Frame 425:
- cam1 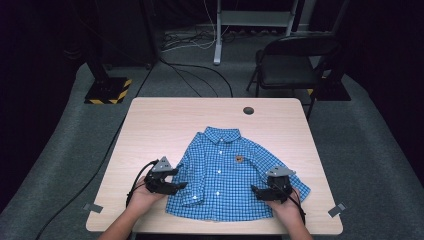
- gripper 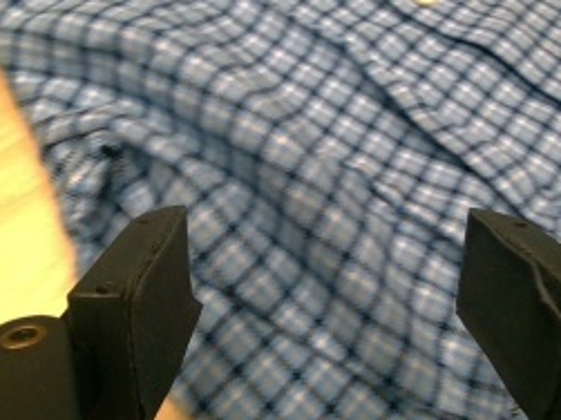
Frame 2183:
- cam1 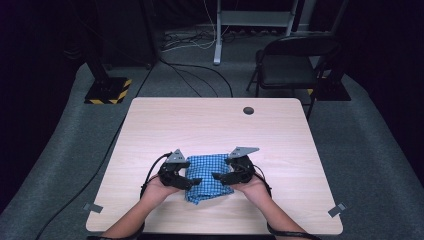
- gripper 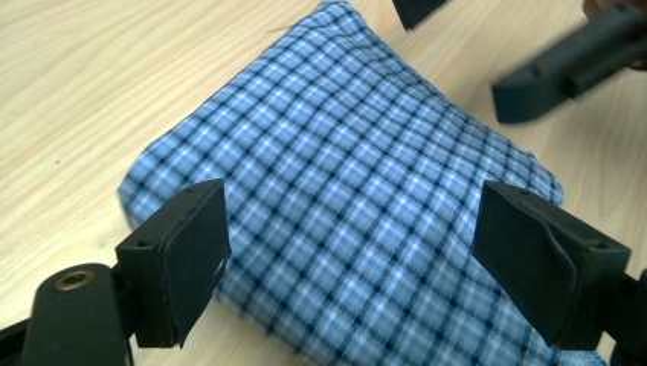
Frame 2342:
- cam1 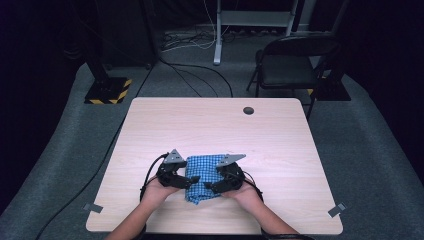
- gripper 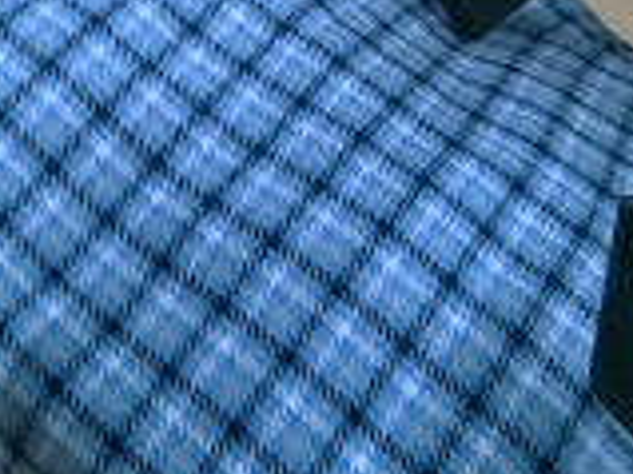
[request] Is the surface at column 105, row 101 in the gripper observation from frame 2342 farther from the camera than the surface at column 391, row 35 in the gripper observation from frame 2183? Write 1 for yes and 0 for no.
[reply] 0
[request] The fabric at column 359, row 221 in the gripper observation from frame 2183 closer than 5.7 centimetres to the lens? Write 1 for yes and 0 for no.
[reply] 0
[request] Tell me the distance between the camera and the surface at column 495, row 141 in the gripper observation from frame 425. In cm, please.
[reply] Approx. 15.8 centimetres
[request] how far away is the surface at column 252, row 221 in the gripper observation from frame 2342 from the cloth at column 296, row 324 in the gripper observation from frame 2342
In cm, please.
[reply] Approx. 1.6 centimetres
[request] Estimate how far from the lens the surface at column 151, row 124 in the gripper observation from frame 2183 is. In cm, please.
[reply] Approx. 17.7 centimetres
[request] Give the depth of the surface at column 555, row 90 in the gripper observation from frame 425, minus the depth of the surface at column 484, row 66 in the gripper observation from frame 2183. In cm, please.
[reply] -7.1 centimetres
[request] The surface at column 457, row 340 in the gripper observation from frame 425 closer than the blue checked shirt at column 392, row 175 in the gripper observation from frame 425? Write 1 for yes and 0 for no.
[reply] 1
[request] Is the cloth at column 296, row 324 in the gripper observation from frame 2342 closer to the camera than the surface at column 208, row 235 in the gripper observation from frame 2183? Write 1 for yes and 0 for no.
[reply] 0
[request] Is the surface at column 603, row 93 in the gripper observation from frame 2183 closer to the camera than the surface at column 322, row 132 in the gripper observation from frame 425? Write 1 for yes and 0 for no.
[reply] 0
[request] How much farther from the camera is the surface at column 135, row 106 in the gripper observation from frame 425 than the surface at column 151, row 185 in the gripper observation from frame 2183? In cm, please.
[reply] 3.2 centimetres
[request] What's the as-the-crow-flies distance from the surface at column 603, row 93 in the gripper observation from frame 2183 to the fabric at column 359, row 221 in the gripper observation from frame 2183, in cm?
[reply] Approx. 24.3 centimetres
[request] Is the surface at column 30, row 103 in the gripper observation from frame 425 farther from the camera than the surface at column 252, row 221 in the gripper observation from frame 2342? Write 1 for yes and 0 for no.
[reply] 1
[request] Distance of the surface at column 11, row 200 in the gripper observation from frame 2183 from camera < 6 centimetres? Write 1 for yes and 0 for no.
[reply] 0
